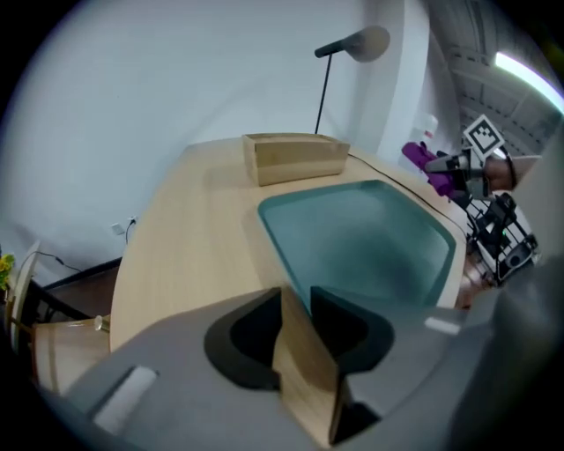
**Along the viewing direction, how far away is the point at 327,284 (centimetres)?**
The camera is 12.5 centimetres from the point at 327,284.

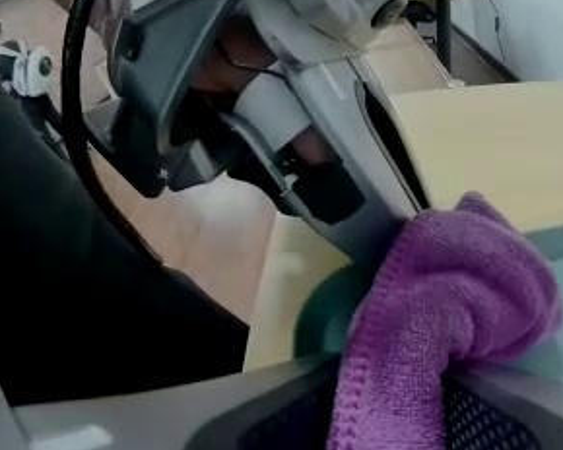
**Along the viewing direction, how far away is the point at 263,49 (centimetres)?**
The camera is 7.8 centimetres from the point at 263,49.

